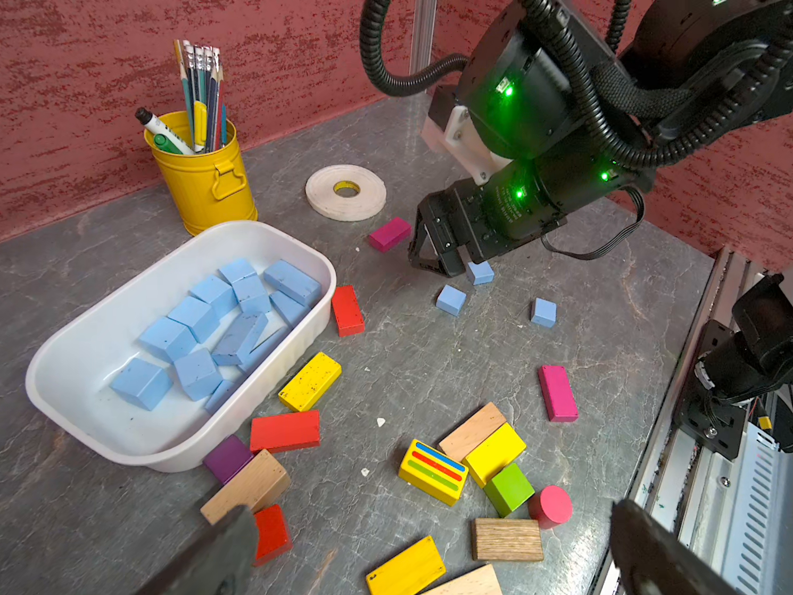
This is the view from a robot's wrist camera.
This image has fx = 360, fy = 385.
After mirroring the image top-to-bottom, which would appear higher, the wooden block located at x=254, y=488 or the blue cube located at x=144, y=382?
The wooden block.
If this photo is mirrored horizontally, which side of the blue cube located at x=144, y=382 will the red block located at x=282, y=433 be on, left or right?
Left.
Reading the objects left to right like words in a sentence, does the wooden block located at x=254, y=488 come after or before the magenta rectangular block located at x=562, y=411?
Before.
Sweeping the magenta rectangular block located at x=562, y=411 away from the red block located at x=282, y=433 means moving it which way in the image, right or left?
Right.
